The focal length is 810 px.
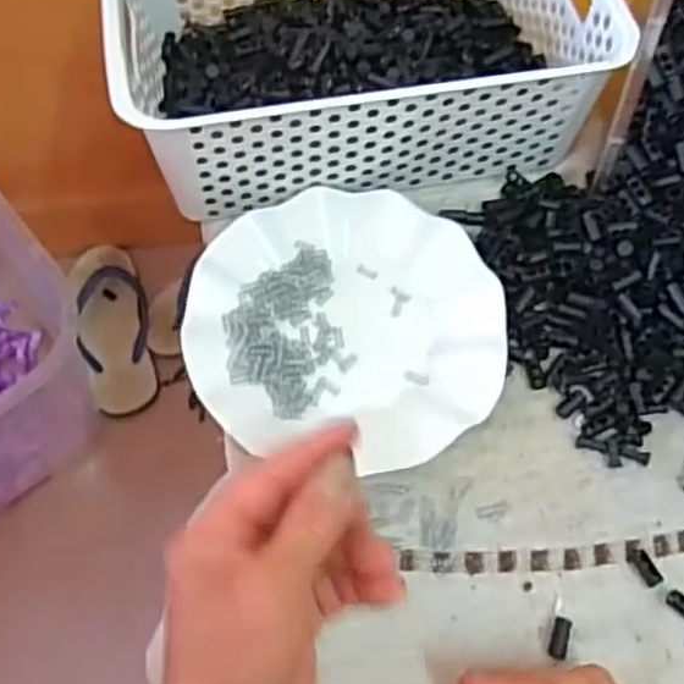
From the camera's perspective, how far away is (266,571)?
0.317 meters

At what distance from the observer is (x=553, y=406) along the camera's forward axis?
480 mm

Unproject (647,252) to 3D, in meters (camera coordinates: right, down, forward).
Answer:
(0.182, -0.054, 0.482)

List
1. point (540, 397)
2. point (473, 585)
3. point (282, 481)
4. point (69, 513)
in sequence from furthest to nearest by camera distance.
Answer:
point (69, 513) > point (540, 397) > point (473, 585) > point (282, 481)

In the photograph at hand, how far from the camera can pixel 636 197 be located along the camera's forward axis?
480 mm

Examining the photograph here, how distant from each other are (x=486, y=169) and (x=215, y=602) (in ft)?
1.108

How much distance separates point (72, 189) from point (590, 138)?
66.8cm

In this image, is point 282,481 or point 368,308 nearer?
point 282,481

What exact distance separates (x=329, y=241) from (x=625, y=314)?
0.187 meters

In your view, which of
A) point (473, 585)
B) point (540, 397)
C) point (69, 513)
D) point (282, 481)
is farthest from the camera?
point (69, 513)

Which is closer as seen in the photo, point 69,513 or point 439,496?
point 439,496

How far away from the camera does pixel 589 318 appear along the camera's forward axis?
1.600 feet

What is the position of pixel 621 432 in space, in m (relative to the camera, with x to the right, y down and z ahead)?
(0.157, 0.050, 0.468)

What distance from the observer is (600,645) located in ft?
1.393

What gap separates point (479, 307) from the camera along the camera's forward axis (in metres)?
0.489

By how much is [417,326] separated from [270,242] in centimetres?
10.7

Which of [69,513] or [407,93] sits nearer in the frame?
[407,93]

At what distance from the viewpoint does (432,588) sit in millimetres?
436

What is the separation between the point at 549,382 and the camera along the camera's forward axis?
0.482 metres

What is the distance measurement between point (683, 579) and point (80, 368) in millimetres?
729

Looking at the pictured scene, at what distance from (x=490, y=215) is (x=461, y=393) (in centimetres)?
12.8

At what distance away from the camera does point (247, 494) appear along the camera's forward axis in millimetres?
352

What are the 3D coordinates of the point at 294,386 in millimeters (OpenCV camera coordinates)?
(-27, 24, 476)
